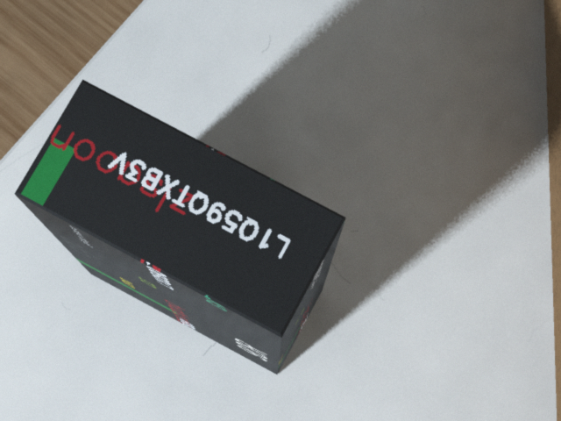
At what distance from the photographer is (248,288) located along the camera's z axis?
332mm

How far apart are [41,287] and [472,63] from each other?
201 millimetres

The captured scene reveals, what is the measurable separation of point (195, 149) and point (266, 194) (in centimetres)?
2.4

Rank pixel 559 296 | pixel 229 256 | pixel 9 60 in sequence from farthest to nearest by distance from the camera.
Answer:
pixel 9 60 → pixel 559 296 → pixel 229 256

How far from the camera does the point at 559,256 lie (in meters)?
0.475

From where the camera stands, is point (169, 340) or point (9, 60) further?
point (9, 60)

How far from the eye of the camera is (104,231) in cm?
33.5

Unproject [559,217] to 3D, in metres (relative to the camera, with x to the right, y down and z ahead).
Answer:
(0.111, 0.003, 0.476)

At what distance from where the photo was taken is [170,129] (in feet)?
1.119

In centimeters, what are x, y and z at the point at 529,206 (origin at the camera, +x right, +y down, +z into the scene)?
(10.3, -0.2, 49.2)

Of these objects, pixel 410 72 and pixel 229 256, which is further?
pixel 410 72

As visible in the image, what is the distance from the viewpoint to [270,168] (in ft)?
1.621

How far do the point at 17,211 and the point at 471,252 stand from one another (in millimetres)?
186

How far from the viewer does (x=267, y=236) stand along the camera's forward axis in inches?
13.19

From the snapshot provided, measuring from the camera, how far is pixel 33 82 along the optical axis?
138.1cm

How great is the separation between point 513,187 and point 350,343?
0.094 metres

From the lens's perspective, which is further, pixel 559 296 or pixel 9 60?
pixel 9 60

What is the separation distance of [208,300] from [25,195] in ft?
0.194

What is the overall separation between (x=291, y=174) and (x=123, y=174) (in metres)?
0.163

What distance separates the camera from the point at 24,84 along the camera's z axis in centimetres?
138.1

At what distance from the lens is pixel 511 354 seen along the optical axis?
480 mm

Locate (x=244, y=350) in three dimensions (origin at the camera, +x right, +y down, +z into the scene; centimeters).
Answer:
(-1.4, 5.2, 44.4)

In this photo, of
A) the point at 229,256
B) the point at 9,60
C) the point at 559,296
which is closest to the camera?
the point at 229,256
